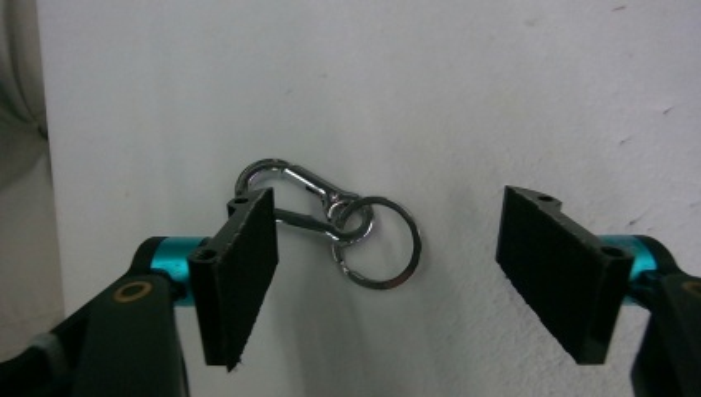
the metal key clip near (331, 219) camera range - 0.125 meters.
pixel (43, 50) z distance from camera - 0.151 meters.
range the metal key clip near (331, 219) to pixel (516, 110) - 0.077 meters.
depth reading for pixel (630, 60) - 0.130 meters.
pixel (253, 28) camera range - 0.144 meters.
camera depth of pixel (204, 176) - 0.133 meters.
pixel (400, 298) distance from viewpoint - 0.119 meters.
